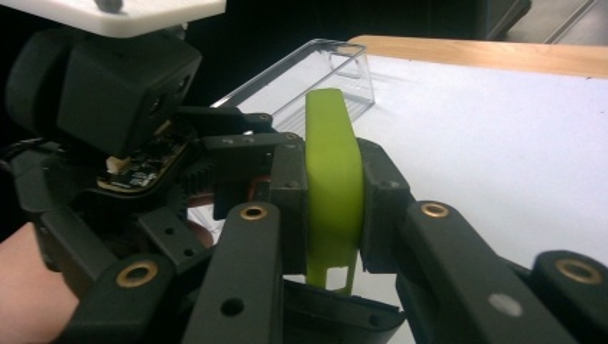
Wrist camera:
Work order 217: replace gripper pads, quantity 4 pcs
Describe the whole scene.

A black robotic gripper holds a slim yellow-green object between its jaws. Behind it, a clear plastic container sits on a white surface with a wooden edge. Part of a person's skin shows at the lower left.

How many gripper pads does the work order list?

4 pcs

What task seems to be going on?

A gripper is holding a green object over a table.

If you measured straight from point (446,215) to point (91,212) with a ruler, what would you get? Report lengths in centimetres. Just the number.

10.5

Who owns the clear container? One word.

Unknown

